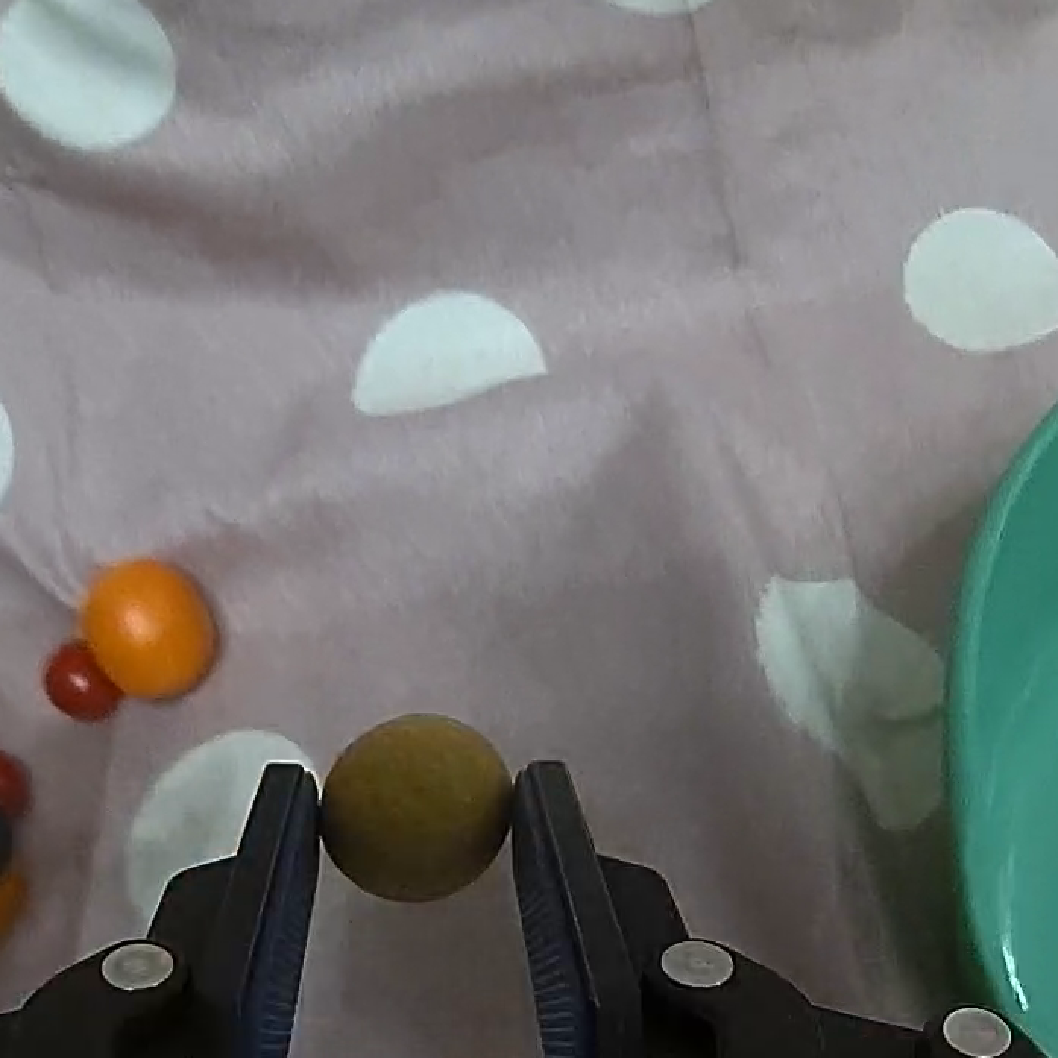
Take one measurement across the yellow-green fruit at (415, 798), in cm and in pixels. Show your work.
Physical size ~ 2.5 cm
Opposite edges: (410, 902), (420, 716)
Apparent size = sqrt((420 - 410)**2 + (902 - 716)**2) = 186 px
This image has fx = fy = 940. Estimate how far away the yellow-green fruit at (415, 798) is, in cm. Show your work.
Distance = focal length * physical size / apparent size = 940 * 2.5 / 186 = 12.6 cm
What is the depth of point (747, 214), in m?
0.308
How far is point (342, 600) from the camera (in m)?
0.296
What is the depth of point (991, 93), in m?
0.280
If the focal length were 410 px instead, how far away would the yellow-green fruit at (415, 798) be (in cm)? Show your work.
Distance = focal length * physical size / apparent size = 410 * 2.5 / 186 = 5.5 cm
